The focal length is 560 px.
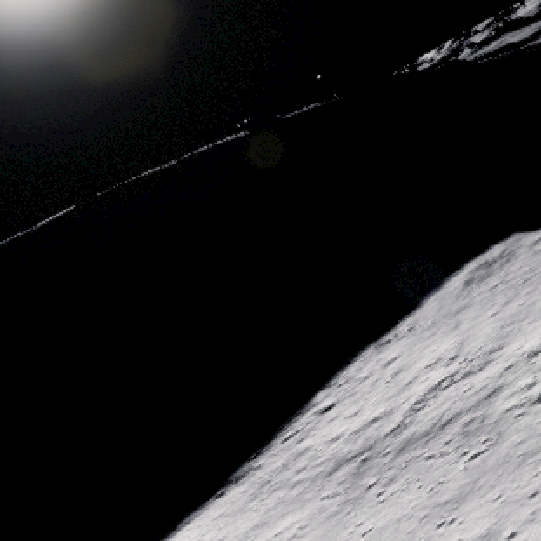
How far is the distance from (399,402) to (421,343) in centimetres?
472

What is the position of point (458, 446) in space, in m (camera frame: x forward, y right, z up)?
(17.50, 5.95, -5.36)

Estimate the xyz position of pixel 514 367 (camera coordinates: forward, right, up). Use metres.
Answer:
(19.58, 8.81, -3.40)

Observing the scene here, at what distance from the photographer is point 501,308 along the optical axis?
976 inches

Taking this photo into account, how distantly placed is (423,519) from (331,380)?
1492cm

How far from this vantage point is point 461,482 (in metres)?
15.8

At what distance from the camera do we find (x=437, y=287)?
32.7 meters

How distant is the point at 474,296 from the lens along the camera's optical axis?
2819cm

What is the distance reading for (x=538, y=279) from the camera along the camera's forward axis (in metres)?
25.4

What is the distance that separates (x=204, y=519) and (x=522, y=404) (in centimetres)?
1502

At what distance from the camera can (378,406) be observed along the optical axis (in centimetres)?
2423

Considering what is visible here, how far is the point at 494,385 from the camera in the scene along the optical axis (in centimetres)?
1936

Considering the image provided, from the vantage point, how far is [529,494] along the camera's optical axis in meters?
13.6

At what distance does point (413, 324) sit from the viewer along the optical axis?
98.0 ft

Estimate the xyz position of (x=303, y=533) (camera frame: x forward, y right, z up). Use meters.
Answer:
(19.30, 1.25, -8.41)
